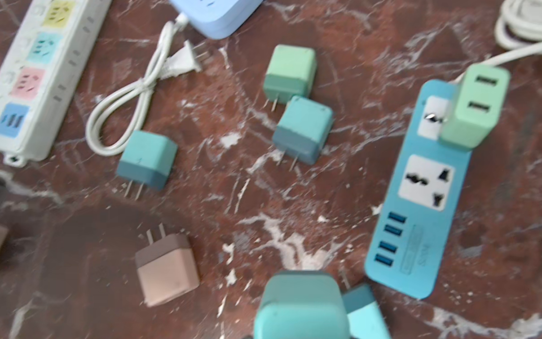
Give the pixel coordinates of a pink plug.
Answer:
(166,267)

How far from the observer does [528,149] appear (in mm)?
236

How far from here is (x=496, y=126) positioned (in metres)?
0.248

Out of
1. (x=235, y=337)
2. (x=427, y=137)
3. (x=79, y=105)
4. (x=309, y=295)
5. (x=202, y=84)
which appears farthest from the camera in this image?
(x=79, y=105)

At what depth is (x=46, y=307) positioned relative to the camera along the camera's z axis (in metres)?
0.317

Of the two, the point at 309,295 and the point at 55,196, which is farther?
the point at 55,196

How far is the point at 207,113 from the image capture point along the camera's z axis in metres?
0.328

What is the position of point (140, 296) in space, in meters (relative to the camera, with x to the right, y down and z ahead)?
(-0.120, 0.112, 0.294)

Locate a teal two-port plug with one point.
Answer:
[299,317]

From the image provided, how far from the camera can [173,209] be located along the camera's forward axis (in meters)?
0.309

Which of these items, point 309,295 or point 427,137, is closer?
point 309,295

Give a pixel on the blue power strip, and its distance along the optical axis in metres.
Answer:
(413, 233), 0.216 metres

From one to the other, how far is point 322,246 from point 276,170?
79mm

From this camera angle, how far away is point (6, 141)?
1.139ft

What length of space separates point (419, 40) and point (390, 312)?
0.235 m

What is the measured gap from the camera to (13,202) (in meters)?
0.363

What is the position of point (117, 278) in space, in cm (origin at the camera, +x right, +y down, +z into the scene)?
(-14.5, 9.9, 30.4)

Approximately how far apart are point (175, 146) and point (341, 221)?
180 millimetres

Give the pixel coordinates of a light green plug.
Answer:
(476, 106)

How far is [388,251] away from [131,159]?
0.244 m

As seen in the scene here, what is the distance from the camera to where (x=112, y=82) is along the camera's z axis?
373mm

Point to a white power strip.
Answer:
[50,36]
